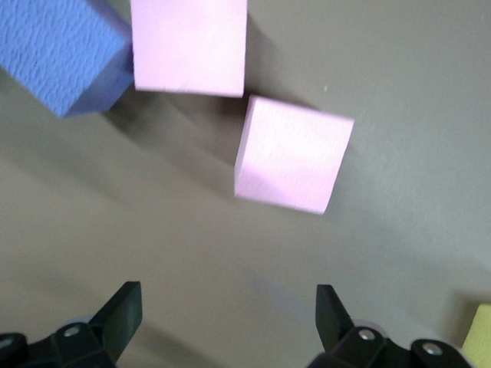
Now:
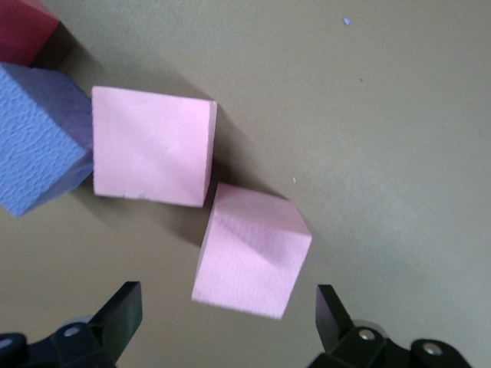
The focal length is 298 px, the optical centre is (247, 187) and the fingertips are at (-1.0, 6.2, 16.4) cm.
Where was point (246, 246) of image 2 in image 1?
[287, 136]
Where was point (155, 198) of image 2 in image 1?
[195, 89]
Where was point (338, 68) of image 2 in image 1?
out of view
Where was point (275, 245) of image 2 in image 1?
[316, 133]
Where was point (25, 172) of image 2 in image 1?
[67, 67]
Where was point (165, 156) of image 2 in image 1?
[203, 41]
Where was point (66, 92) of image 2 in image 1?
out of view
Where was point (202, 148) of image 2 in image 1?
[240, 31]
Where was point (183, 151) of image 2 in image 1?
[222, 36]
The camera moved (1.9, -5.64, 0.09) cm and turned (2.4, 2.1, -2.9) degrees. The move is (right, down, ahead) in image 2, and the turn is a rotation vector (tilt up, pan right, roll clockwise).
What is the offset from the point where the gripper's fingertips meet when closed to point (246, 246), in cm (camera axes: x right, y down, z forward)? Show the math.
Match in image 1: (287, 136)
Lens distortion: small
With the camera's turn undone = (287, 136) rotated by (-2.4, -2.1, 2.9) degrees = (278, 151)
Disparity in y = 151 - 246 = -95 px
Pixels from centre = 151 - 187 = -36 px
Depth = (focal length * move down - pixels from centre * move ahead) / disparity = (298 * (-5.64) - (-36) * 0.09) / (-95) = (-1680.72 - (-3.24)) / (-95) = -1677.48 / (-95) = 17.7 cm
Right of the camera = (x - centre x) * depth / focal length = (246 - 247) * 17.7 / 298 = -0.1 cm
Down from the camera = (y - centre y) * depth / focal length = (246 - 187) * 17.7 / 298 = 3.5 cm
Offset = (right, down, depth) - fingertips = (-0.1, 3.5, 17.7) - (-1.0, 6.2, 16.4) = (0.9, -2.7, 1.3) cm
Would closing now pinch that exact spot? no
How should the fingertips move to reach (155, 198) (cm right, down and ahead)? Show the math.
Match in image 1: (195, 89)
Lens distortion: small
With the camera's turn undone = (195, 89) rotated by (-2.4, -2.1, 2.9) degrees = (189, 99)
Disparity in y = 99 - 198 = -99 px
Pixels from centre = 99 - 187 = -88 px
Depth = (focal length * move down - pixels from centre * move ahead) / disparity = (298 * (-5.64) - (-88) * 0.09) / (-99) = (-1680.72 - (-7.92)) / (-99) = -1672.8 / (-99) = 16.9 cm
Right of the camera = (x - centre x) * depth / focal length = (155 - 247) * 16.9 / 298 = -5.2 cm
Down from the camera = (y - centre y) * depth / focal length = (198 - 187) * 16.9 / 298 = 0.6 cm
Offset = (right, down, depth) - fingertips = (-5.2, 0.6, 16.9) - (-1.0, 6.2, 16.4) = (-4.2, -5.6, 0.5) cm
Would closing now pinch that exact spot? no
